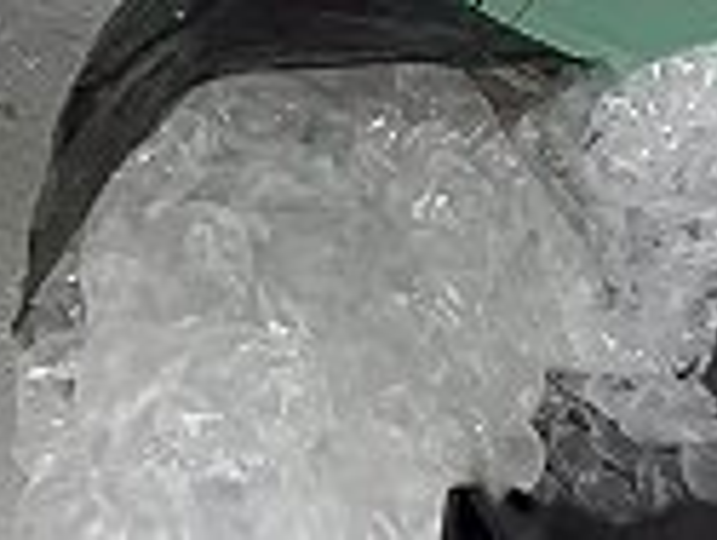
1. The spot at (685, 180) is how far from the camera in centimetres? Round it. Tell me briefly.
18 centimeters from the camera.
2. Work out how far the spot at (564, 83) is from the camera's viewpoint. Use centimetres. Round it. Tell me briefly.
19 centimeters or so.
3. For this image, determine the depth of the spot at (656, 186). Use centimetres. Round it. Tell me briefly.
18 centimeters.
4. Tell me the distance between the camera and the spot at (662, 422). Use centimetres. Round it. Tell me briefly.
Maybe 18 centimeters.
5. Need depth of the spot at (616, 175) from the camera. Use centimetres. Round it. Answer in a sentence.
That's 19 centimeters.
